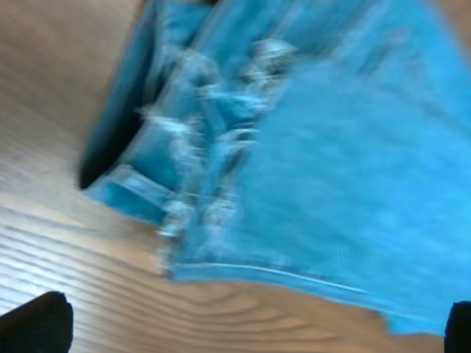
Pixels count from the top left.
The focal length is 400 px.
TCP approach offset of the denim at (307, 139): 7.6 inches.
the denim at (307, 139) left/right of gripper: Right.
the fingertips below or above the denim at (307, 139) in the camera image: Below.
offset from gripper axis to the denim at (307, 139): 1.3 inches to the right, then 1.1 inches down.
